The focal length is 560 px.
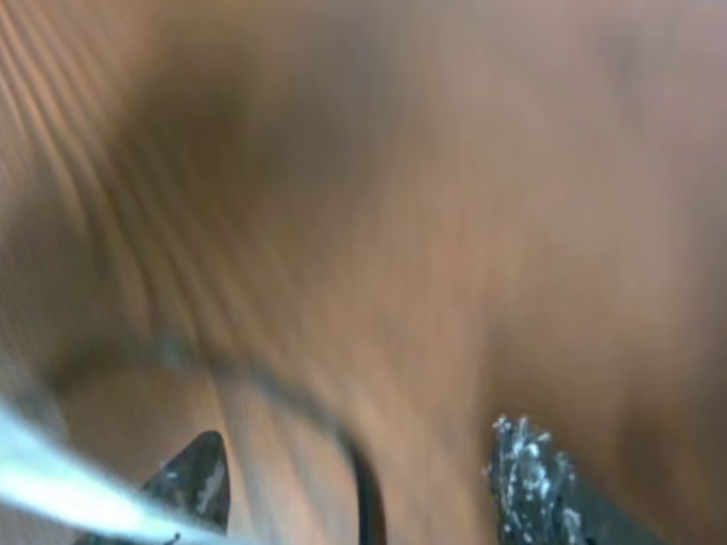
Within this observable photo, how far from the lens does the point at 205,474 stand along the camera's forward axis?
0.273 ft

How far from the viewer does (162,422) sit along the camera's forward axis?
0.208 metres

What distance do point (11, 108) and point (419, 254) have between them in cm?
22.7

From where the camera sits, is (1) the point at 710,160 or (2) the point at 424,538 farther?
(1) the point at 710,160

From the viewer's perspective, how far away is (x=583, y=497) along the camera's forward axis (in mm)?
69

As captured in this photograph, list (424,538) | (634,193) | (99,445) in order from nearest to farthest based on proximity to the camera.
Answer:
(424,538) → (99,445) → (634,193)

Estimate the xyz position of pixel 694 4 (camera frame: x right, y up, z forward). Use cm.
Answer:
(16.3, 13.2, 28.2)

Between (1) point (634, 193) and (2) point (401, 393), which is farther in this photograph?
(1) point (634, 193)

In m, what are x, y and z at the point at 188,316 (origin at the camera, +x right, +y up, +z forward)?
(-0.071, -0.018, 0.227)

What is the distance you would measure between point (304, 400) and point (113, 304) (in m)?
0.092

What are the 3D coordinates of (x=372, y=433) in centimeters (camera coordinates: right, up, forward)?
(0.3, -5.8, 20.1)

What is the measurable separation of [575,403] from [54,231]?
231mm

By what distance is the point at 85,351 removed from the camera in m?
0.224

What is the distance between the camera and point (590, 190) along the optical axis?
23.9 cm

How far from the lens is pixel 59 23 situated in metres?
0.314

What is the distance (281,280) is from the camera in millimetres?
231

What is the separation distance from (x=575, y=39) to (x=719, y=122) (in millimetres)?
76

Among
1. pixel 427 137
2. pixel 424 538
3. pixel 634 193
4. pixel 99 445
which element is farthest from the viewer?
pixel 427 137

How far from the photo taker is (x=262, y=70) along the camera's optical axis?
0.285m

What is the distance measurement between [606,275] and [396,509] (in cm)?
12.0

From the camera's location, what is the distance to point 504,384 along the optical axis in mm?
206

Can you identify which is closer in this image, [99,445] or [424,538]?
[424,538]

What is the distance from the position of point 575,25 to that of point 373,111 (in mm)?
111
